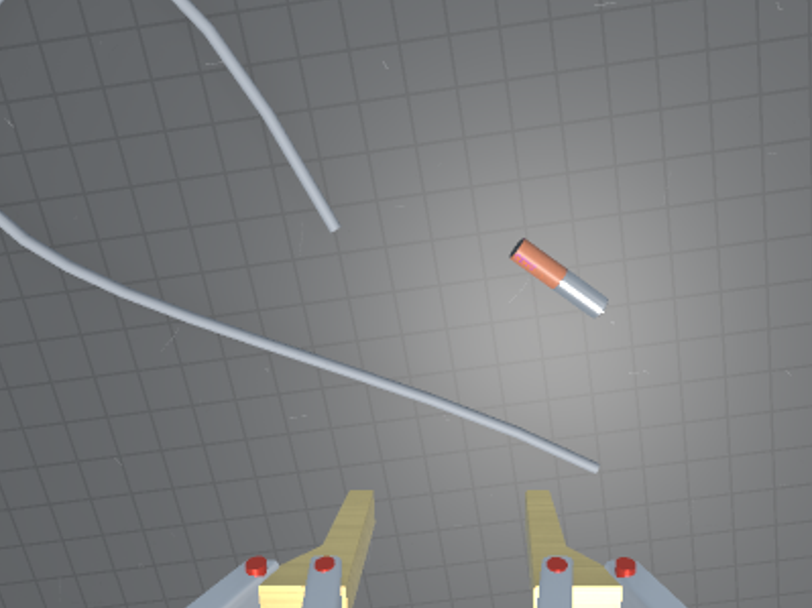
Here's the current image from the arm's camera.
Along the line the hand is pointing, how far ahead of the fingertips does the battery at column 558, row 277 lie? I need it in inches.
Approx. 4.2 in.
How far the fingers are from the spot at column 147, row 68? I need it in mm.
206 mm, roughly.
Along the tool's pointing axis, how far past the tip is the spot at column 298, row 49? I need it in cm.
Estimated 11.8 cm.
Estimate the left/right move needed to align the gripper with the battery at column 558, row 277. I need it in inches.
From here, 1.5 in right.
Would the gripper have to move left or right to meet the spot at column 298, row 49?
Left for the spot at column 298, row 49.
